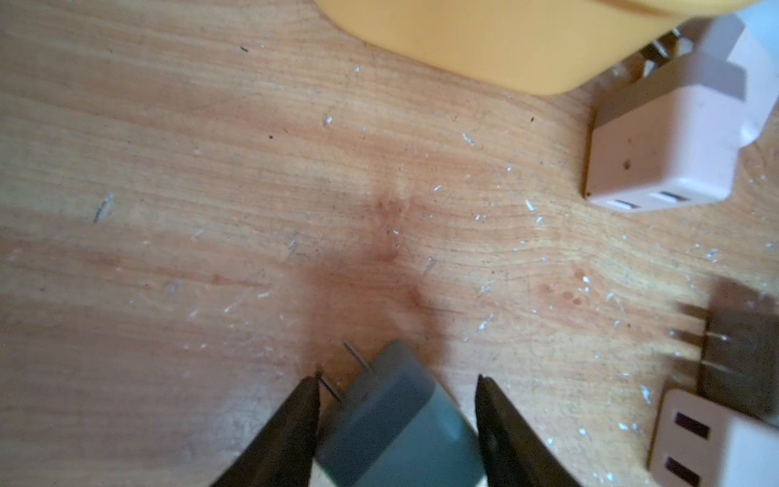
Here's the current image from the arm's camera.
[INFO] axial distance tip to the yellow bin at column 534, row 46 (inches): 1.7
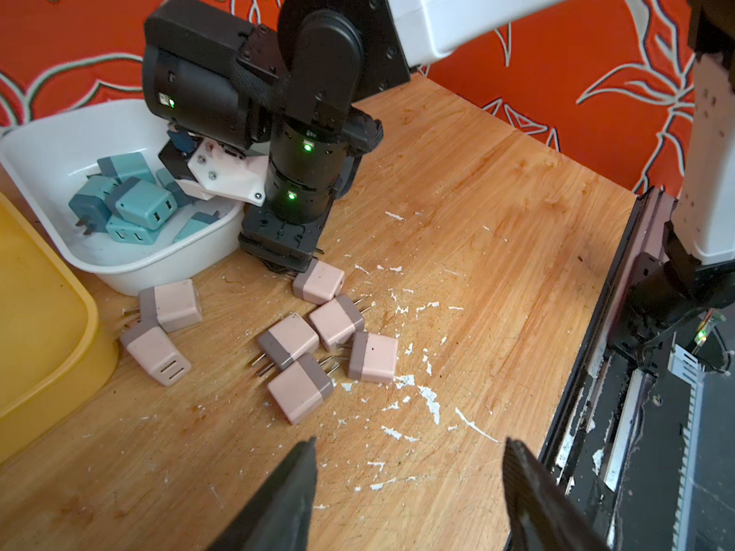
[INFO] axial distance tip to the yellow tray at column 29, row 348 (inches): 6.5
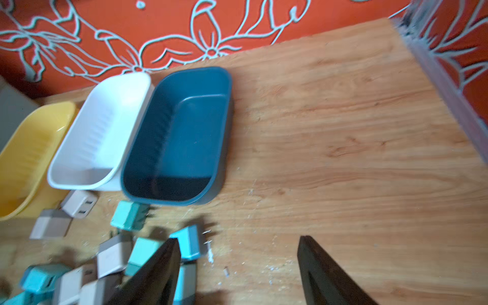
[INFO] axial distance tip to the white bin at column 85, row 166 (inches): 9.8
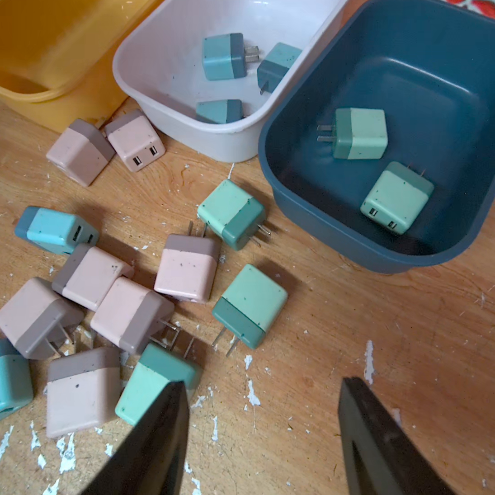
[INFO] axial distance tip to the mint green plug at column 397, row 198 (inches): 6.7
